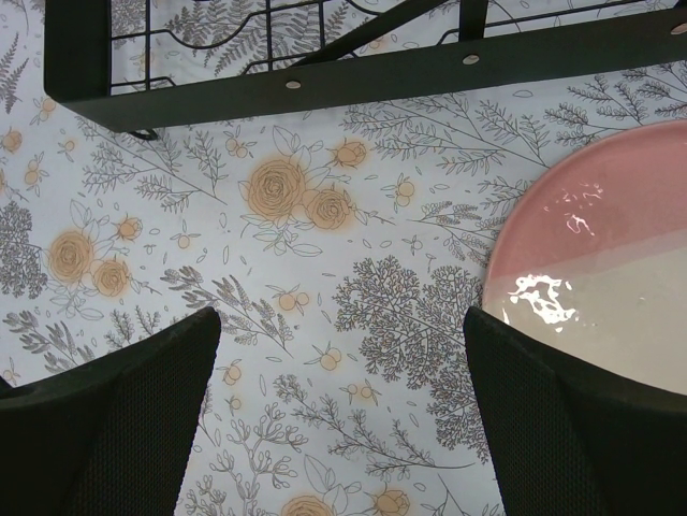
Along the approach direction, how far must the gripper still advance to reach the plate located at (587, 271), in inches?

roughly 2.7 inches

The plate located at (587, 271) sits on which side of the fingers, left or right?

right

